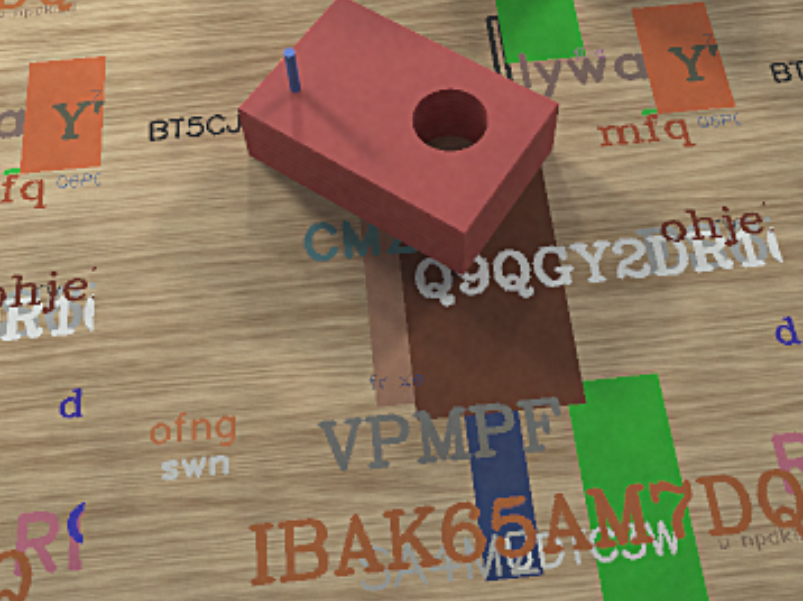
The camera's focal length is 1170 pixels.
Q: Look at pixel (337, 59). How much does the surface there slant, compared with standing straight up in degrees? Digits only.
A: 90
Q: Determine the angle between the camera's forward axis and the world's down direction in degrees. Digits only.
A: 27
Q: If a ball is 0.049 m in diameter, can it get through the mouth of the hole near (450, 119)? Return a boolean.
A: false
